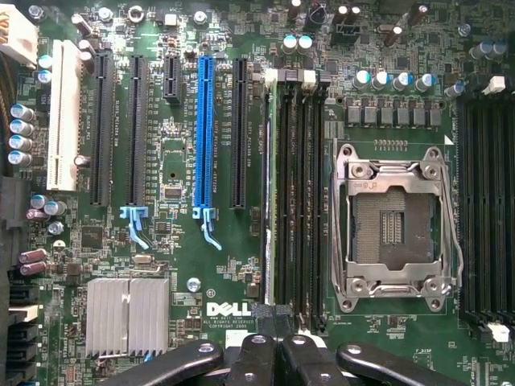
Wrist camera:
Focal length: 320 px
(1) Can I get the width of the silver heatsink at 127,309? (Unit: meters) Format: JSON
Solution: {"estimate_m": 0.045}
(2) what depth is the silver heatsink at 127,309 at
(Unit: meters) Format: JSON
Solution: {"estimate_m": 0.182}
